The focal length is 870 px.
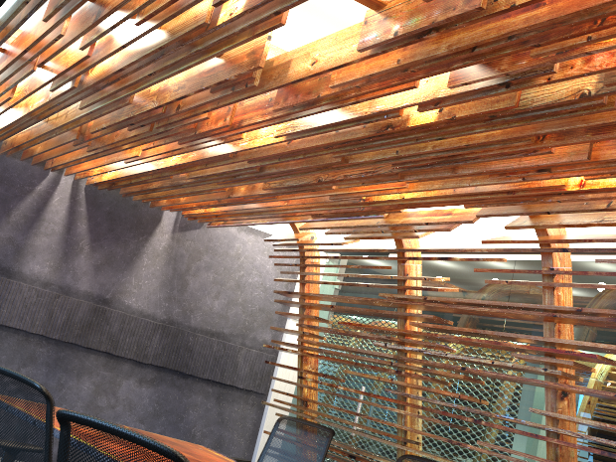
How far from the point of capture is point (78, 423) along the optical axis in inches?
104

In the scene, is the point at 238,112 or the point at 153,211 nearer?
the point at 238,112

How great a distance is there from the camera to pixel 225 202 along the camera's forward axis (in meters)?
8.35

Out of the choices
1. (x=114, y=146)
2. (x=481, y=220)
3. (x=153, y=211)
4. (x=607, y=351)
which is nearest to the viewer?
(x=607, y=351)

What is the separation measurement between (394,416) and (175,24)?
5.62 metres

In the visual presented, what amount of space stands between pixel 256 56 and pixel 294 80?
0.23 meters

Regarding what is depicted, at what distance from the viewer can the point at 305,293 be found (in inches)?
335

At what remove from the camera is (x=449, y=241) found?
8.81 metres

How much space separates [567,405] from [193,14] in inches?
146

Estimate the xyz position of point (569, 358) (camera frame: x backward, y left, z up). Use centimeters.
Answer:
(-584, -169, -81)

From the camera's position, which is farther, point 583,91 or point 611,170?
point 611,170

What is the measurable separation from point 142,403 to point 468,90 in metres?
6.75

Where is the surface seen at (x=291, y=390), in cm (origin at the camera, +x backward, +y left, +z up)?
(-1057, 20, -185)

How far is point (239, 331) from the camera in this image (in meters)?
10.3

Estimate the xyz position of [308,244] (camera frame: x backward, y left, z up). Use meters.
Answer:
(-8.44, 0.00, -0.13)

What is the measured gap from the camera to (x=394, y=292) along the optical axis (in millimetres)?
9489

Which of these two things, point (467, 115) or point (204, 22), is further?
point (467, 115)

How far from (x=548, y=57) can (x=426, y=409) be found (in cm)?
397

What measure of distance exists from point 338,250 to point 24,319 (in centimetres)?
342

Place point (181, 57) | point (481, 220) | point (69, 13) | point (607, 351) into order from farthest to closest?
1. point (481, 220)
2. point (607, 351)
3. point (181, 57)
4. point (69, 13)

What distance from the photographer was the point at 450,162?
521cm

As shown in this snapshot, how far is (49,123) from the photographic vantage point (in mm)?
7212

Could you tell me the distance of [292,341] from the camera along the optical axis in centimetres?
1059
